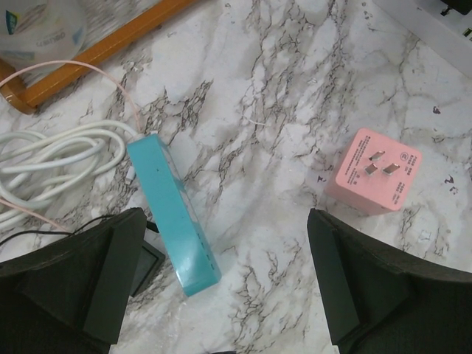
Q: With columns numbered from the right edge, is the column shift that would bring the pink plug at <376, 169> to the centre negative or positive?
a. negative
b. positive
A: b.
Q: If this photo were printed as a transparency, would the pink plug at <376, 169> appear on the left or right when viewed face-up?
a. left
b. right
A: b.
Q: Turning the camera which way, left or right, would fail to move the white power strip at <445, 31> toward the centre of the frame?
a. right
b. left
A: b.
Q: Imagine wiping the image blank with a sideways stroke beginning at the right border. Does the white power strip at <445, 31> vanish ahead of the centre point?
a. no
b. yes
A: b.
